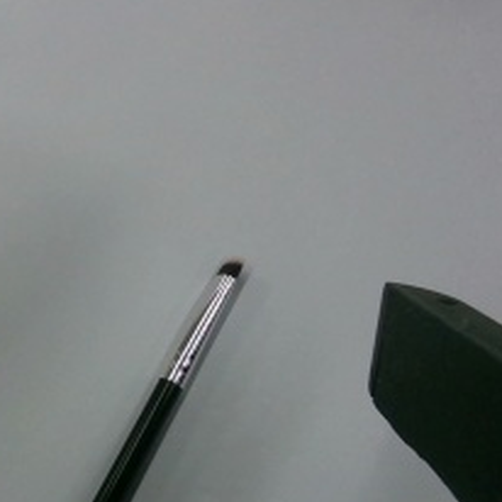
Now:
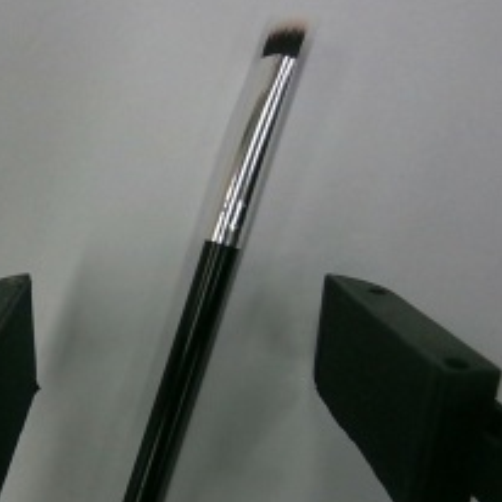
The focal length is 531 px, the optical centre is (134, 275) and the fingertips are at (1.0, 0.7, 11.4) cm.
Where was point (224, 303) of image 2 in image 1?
[171, 415]
